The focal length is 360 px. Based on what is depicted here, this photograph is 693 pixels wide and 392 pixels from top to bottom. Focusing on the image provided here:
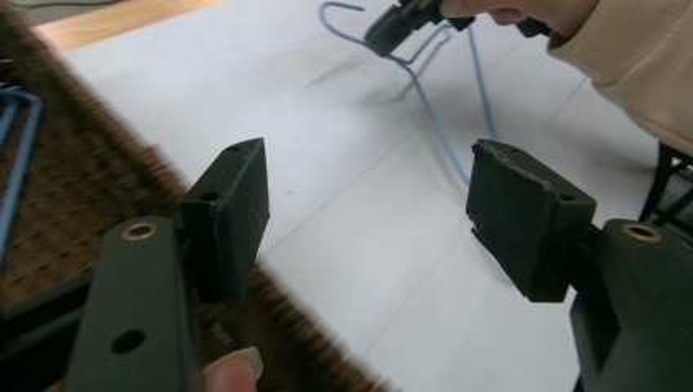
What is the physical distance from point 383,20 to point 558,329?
0.28 metres

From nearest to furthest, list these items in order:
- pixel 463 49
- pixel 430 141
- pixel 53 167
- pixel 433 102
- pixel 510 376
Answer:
pixel 510 376 < pixel 53 167 < pixel 430 141 < pixel 433 102 < pixel 463 49

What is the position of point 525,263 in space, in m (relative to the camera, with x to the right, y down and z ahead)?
(0.044, 0.017, 0.088)

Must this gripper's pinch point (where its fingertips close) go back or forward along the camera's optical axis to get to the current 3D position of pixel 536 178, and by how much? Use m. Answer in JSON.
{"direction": "back", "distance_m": 0.022}

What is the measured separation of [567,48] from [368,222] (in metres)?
0.22

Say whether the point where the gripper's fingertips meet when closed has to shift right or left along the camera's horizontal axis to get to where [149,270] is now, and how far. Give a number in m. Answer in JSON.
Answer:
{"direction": "left", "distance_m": 0.040}

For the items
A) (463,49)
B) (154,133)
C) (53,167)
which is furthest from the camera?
(463,49)

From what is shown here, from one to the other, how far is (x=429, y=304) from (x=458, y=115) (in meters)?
0.21

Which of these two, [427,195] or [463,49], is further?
[463,49]

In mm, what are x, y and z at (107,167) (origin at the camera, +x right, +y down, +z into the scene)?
(-138, -17, 203)

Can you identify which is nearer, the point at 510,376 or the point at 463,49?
the point at 510,376

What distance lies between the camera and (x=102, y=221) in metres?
0.24

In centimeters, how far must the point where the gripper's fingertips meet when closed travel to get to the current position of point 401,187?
19.3

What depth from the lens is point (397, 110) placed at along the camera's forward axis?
13.99 inches

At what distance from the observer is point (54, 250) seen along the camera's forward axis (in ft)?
0.73

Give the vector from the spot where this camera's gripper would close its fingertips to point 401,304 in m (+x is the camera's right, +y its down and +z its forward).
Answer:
(0.032, 0.077, 0.128)

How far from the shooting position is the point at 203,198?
79 millimetres

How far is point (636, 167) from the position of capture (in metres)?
0.35

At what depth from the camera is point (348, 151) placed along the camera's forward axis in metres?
0.31

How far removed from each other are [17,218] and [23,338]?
0.23m

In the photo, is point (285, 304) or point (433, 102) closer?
point (285, 304)

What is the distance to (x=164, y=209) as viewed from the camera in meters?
0.15

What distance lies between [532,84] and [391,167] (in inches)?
9.19

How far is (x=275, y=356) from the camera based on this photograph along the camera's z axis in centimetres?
13.9

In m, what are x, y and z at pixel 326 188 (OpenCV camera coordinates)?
(-0.016, -0.006, 0.285)

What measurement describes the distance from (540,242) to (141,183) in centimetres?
15.4

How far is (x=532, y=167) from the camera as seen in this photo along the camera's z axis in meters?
0.09
